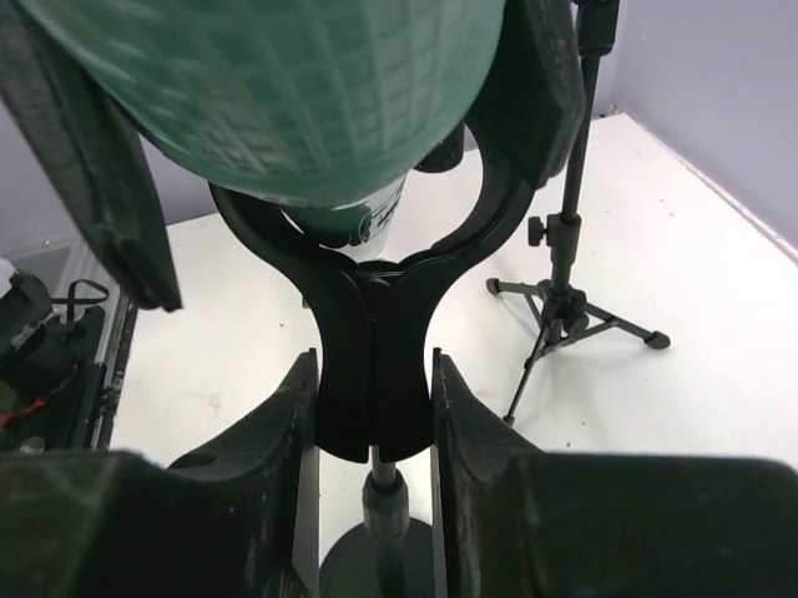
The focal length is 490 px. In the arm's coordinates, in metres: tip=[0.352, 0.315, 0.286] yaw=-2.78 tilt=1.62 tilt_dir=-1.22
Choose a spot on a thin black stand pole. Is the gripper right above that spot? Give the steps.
Thin black stand pole: pixel (564, 320)
Going straight down, the gripper lands at: (439, 585)
Offset right in the image ~ 0.117 m
Offset up in the image ~ 0.172 m
Image right, in the arm's axes = (cos(yaw), sin(yaw)) = (cos(-2.78), sin(-2.78)) = (-0.935, -0.354)
Image up, in the arm's axes = (-sin(yaw), cos(yaw)) = (0.354, -0.935)
Move = offset right * image right + offset up * image up = 0.117 * (-0.935, -0.354) + 0.172 * (0.354, -0.935) = (-0.049, -0.202) m
Target = tip + move = (0.352, 0.315) + (-0.049, -0.202) = (0.303, 0.113) m
Distance to move = sqrt((-0.049)**2 + (-0.202)**2) = 0.208 m
Lined up (within 0.02 m)? 0.208 >= 0.02, so no
